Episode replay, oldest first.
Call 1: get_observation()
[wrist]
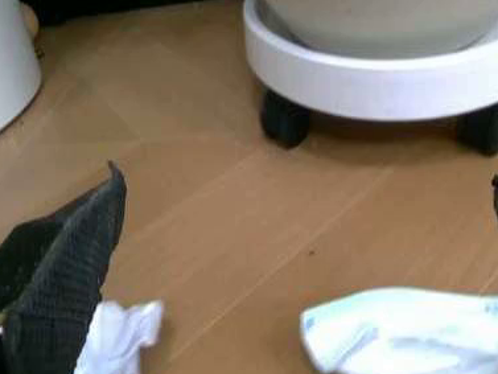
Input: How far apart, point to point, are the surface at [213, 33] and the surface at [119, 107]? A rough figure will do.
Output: Approximately 235 millimetres.
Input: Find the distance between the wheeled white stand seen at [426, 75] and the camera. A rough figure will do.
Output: 421 millimetres or so.
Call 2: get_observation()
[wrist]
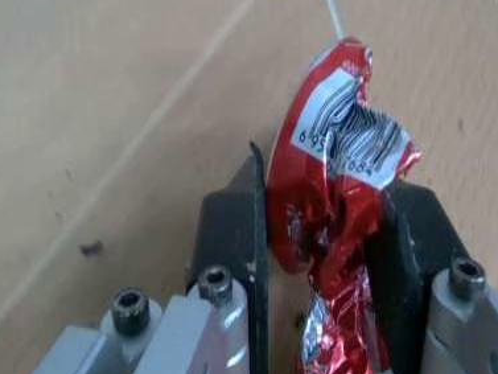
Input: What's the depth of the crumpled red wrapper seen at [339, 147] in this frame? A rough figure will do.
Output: Maybe 112 millimetres.
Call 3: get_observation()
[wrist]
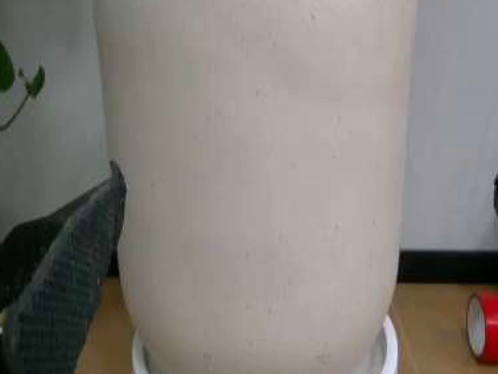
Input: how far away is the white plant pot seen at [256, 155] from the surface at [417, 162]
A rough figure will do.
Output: Close to 651 millimetres.
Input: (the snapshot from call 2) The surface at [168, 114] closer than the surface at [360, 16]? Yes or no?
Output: Yes
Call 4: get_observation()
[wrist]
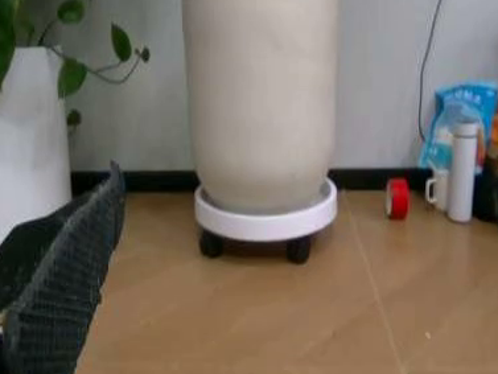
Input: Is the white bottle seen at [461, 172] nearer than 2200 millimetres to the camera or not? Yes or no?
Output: Yes
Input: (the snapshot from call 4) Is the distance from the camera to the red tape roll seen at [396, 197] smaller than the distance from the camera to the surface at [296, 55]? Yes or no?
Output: No
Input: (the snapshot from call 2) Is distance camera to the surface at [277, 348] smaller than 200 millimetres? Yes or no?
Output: Yes
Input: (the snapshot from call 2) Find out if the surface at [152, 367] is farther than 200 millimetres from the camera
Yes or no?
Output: No
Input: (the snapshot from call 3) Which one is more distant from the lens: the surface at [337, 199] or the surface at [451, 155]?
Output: Looks like the surface at [451, 155].
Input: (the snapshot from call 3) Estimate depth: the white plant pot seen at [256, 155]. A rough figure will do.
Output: Maybe 412 millimetres.
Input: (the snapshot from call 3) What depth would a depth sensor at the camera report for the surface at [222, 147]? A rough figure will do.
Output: Its depth is about 414 millimetres.
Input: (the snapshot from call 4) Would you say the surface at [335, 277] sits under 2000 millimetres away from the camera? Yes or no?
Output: Yes
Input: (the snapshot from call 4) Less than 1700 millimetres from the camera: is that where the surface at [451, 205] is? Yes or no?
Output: Yes
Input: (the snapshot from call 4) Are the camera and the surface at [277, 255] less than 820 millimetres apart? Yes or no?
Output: No
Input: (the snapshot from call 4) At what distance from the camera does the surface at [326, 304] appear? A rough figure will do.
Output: About 926 millimetres from the camera.
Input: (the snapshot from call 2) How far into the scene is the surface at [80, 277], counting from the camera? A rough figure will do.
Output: The camera is 155 millimetres from the surface at [80, 277].
